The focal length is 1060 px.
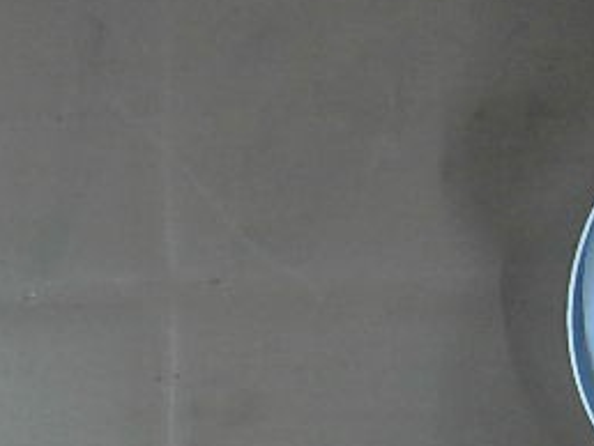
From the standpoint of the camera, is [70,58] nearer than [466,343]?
Yes

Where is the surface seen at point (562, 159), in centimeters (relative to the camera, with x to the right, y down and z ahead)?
(10.0, -2.3, 43.2)

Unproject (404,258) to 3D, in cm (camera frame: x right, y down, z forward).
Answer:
(4.1, 1.4, 42.5)

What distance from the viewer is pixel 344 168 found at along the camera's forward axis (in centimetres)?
41.9

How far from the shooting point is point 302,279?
1.374ft

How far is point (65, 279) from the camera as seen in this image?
40.5 centimetres

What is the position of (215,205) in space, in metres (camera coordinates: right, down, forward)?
(-0.031, -0.007, 0.412)

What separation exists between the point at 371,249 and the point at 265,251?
0.135 feet

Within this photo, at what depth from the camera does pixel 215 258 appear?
413mm

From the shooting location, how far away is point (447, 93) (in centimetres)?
42.3

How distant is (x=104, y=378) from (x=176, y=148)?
9.4 centimetres

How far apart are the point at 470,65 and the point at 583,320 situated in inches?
4.18

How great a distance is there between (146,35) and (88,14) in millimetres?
23

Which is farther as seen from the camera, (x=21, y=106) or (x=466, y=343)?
(x=466, y=343)

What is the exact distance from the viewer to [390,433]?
42.8cm

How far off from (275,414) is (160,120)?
124mm

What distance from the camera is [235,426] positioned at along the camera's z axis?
16.47 inches

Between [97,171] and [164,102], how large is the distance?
3.6cm

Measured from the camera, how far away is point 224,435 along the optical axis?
0.42 meters

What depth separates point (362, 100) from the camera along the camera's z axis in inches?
16.47
